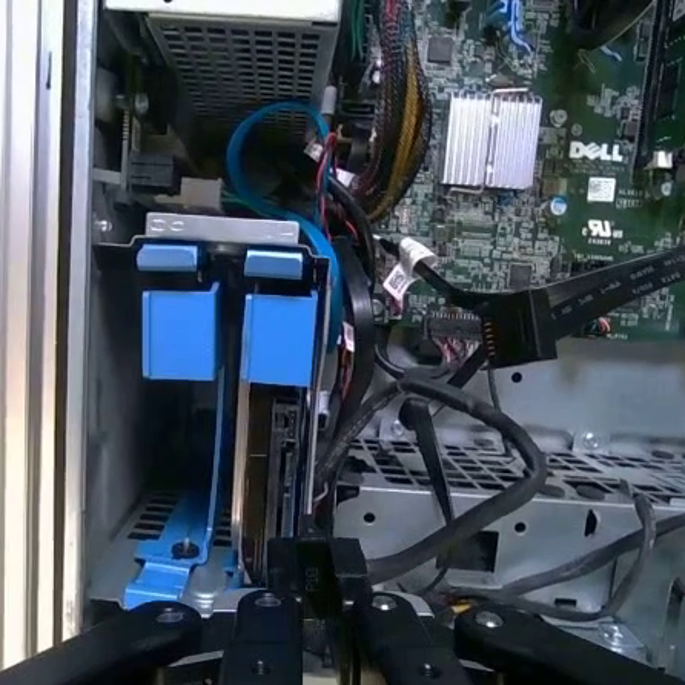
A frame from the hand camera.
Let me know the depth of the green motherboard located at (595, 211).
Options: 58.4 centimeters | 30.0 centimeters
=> 30.0 centimeters
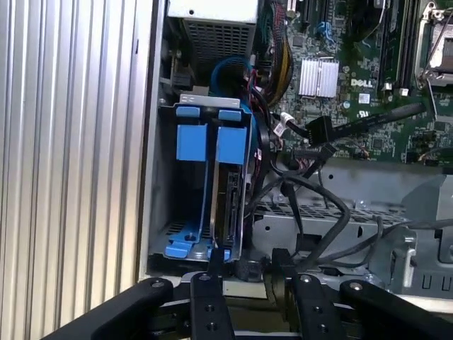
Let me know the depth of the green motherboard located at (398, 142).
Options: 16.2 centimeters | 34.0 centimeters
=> 34.0 centimeters
